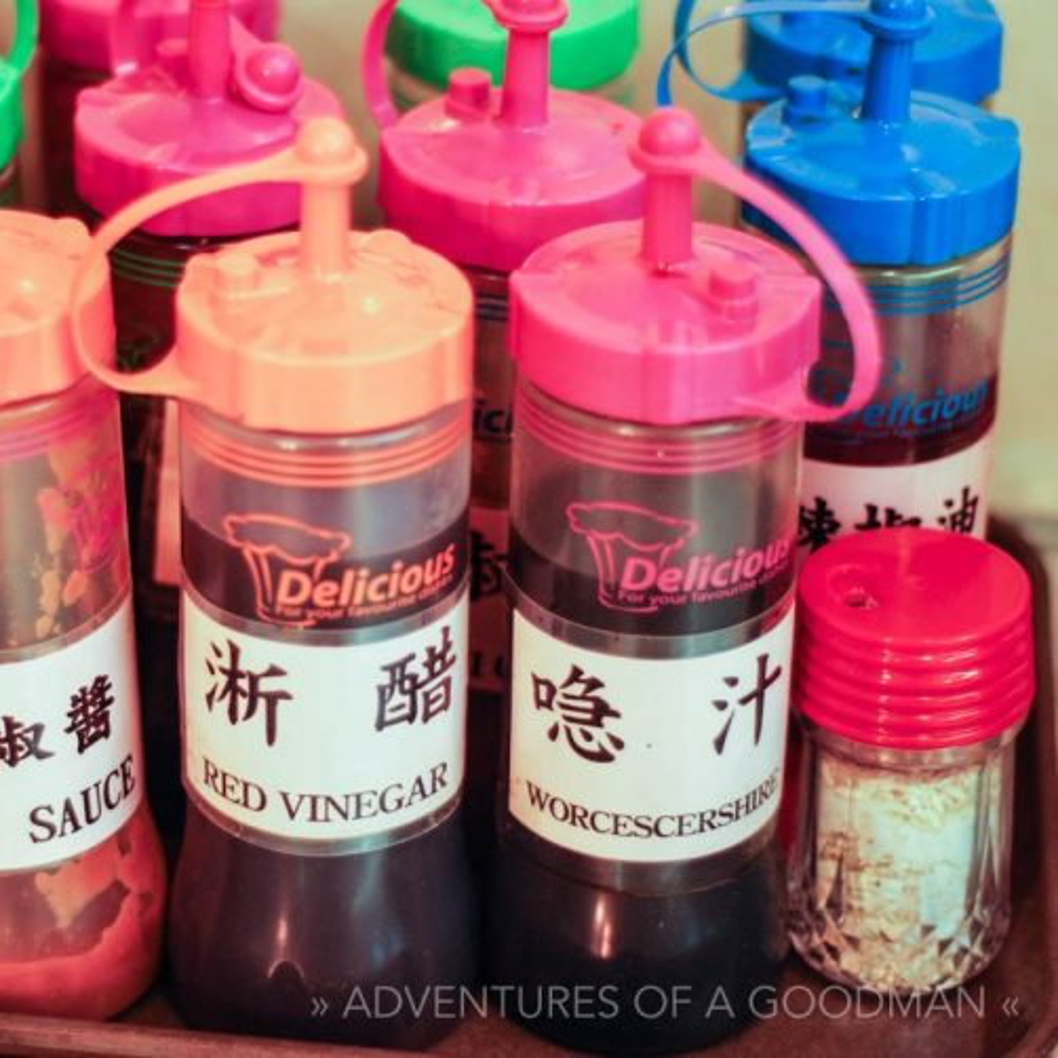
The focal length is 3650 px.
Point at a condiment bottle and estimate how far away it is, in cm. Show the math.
Location: (658, 603)
Opposite edges: (627, 1046), (690, 116)
Apparent size = √((690 − 627)² + (1046 − 116)²) = 932 px
True size ≈ 19.2 cm
Distance = focal length × true size ÷ apparent size = 3650 × 19.2 ÷ 932 = 75.2 cm
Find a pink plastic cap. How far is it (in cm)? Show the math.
Location: (683, 304)
Opposite edges: (511, 291), (873, 317)
Apparent size = √((873 − 511)² + (317 − 291)²) = 363 px
True size ≈ 7.2 cm
Distance = focal length × true size ÷ apparent size = 3650 × 7.2 ÷ 363 = 72.4 cm
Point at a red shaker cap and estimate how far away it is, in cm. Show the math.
Location: (913, 639)
Opposite edges: (799, 627), (1033, 654)
Apparent size = √((1033 − 799)² + (654 − 627)²) = 236 px
True size ≈ 5.1 cm
Distance = focal length × true size ÷ apparent size = 3650 × 5.1 ÷ 236 = 78.9 cm
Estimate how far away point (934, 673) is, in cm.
78.2
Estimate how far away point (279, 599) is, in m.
0.738
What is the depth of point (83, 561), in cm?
76.3
